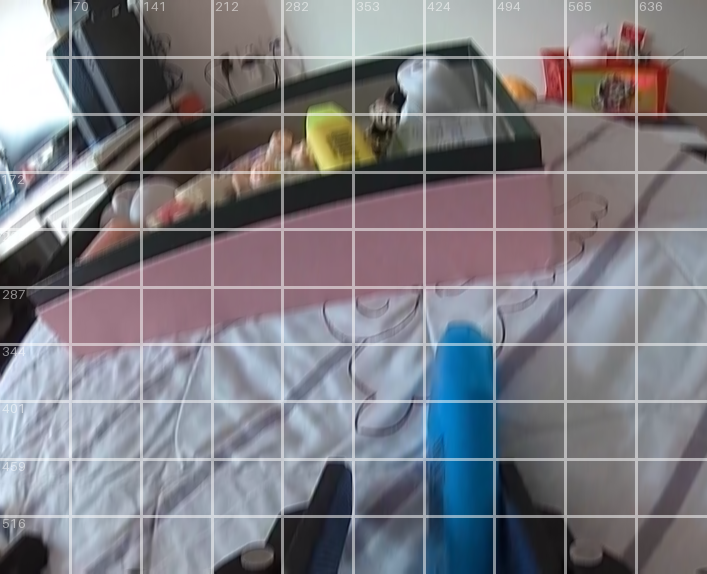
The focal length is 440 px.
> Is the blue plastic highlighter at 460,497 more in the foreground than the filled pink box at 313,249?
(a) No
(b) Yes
(b) Yes
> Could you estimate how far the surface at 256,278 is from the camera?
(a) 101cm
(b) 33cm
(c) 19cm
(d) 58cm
(c) 19cm
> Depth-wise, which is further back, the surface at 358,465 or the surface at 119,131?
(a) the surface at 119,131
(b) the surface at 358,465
(a) the surface at 119,131
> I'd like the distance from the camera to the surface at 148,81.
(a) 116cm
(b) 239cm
(a) 116cm
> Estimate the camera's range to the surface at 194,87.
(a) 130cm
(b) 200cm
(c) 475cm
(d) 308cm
(a) 130cm
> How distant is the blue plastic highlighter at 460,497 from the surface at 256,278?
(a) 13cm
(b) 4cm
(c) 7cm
(a) 13cm
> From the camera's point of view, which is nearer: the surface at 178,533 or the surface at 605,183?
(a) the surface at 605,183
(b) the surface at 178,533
(b) the surface at 178,533
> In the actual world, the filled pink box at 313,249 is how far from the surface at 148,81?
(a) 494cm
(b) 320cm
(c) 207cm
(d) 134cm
(d) 134cm
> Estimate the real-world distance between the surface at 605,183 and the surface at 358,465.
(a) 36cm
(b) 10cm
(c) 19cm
(c) 19cm
